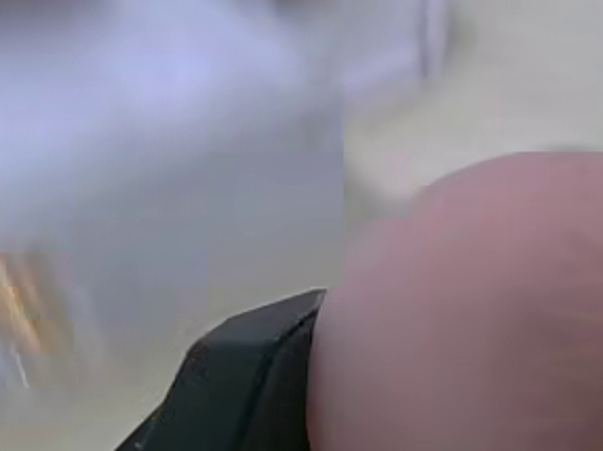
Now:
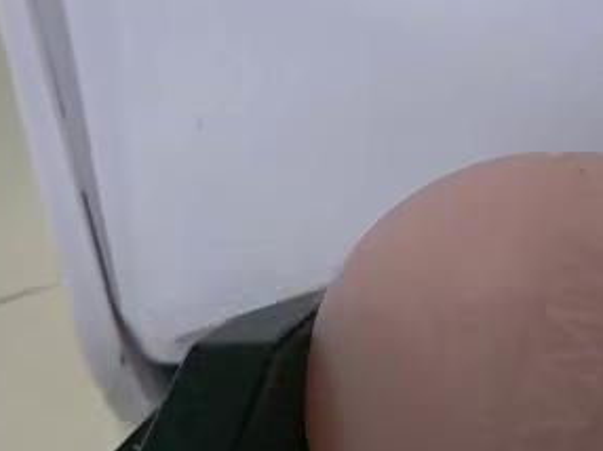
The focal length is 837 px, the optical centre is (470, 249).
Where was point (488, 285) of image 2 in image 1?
moved
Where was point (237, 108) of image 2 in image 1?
out of view
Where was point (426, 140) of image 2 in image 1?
out of view
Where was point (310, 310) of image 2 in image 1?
on the gripper
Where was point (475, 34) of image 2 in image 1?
out of view
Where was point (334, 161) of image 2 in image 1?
out of view
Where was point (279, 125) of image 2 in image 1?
out of view
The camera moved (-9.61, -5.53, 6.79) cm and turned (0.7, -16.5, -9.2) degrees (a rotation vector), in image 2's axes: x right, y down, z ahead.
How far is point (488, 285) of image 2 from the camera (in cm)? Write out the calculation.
Same point in image 1: it moved, so can't triangulate
Depth ~ 8.9 cm
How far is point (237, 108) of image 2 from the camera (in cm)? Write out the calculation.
Same point in image 1: out of view, so can't triangulate
Depth ~ 15.4 cm
